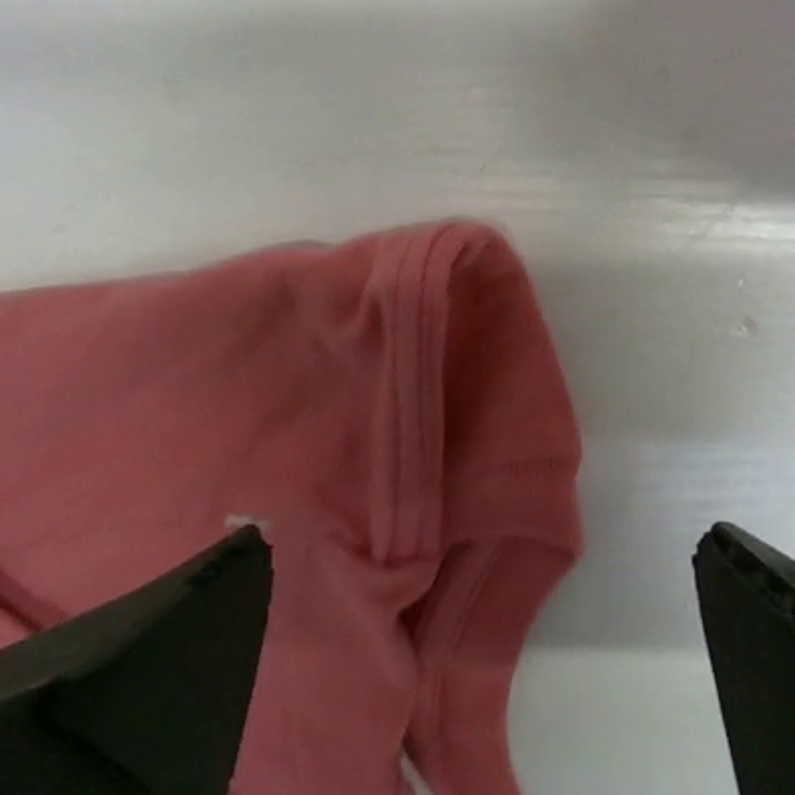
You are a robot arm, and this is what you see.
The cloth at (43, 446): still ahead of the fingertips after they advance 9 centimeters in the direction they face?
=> No.
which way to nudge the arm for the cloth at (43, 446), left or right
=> Left.
